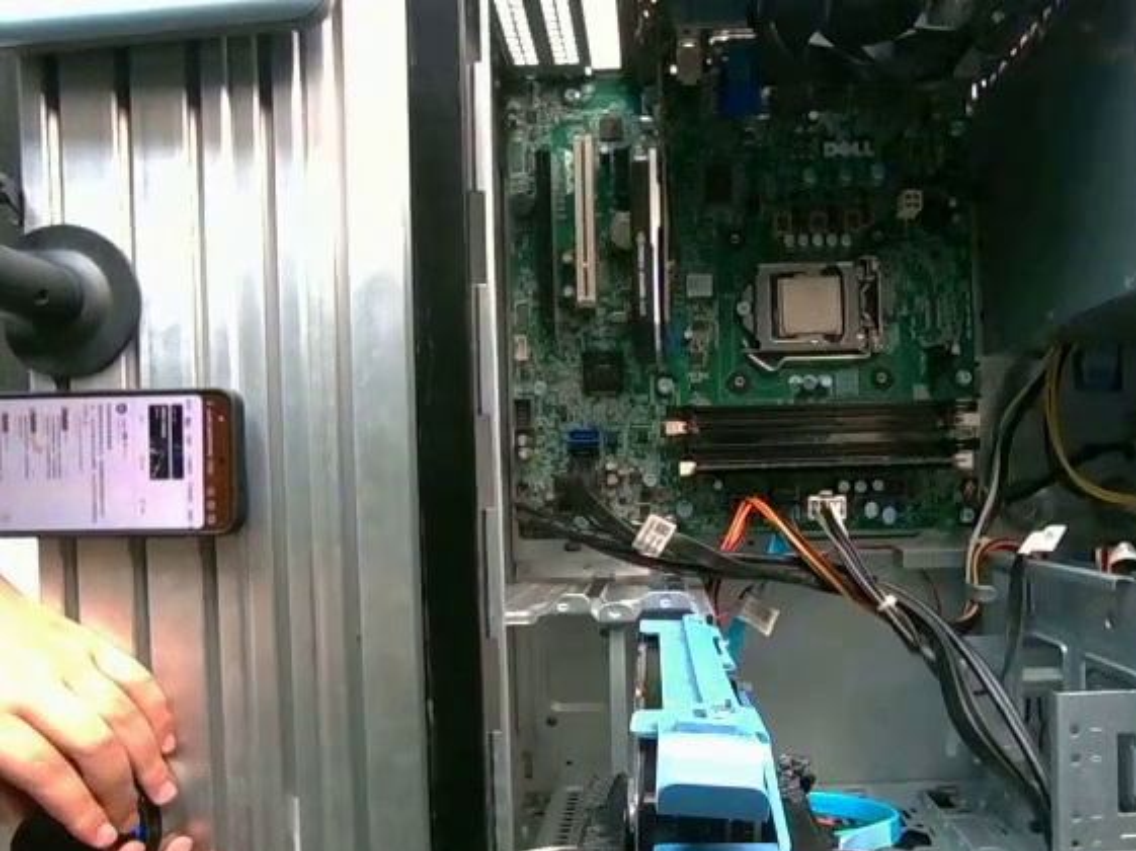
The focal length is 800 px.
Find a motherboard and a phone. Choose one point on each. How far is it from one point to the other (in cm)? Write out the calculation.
Motherboard: pixel (740, 302), depth ≈ 42.1 cm
Phone: pixel (96, 465), depth ≈ 42.9 cm
Difference across the image ≈ 35.7 cm
Depth difference = 42.9 - 42.1 = 0.8 cm
Distance = sqrt(difference across the image^2 + depth difference^2) = sqrt(35.7^2 + 0.8^2) = 35.7 cm
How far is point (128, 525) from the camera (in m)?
0.429
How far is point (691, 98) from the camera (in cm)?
41.8
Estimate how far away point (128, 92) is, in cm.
44.3
